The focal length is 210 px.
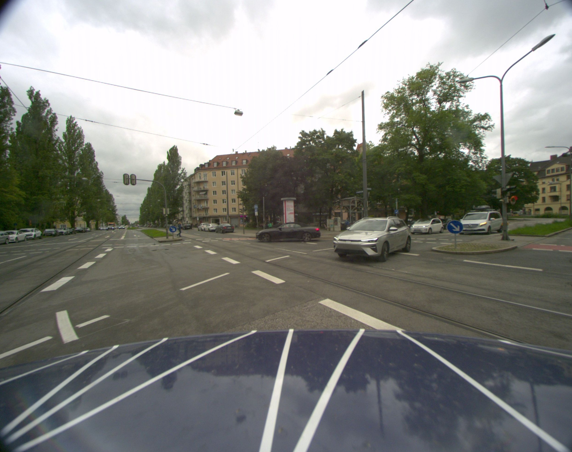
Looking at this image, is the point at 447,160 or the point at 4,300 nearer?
the point at 4,300

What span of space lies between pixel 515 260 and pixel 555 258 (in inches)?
63.5

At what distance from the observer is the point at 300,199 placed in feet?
88.7

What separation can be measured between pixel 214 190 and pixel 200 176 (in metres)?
6.95

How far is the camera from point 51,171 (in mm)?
32790

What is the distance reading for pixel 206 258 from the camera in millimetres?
9517

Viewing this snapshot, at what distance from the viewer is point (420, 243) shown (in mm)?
12241

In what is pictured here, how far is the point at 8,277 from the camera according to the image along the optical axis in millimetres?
7287

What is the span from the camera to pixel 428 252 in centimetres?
895

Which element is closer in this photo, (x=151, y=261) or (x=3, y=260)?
(x=151, y=261)

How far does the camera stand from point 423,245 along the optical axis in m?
11.4

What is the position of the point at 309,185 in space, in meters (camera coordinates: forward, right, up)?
(35.87, 4.00, 6.99)

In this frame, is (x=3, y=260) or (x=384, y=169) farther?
(x=384, y=169)

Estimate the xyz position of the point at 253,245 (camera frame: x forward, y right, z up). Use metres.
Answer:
(14.13, -2.16, -1.27)

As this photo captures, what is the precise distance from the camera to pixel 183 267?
7893mm

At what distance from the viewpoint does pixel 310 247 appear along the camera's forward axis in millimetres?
11765

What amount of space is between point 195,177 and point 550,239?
248 ft

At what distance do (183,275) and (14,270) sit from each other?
766 cm

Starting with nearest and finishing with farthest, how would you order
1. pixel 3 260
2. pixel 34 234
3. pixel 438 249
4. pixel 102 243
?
1. pixel 438 249
2. pixel 3 260
3. pixel 102 243
4. pixel 34 234

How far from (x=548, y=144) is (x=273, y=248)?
41019 mm

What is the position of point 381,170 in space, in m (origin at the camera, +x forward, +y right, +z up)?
(32.63, 15.13, 8.80)

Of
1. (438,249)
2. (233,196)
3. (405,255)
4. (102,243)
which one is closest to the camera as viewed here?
(405,255)

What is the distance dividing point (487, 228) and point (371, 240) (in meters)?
15.6
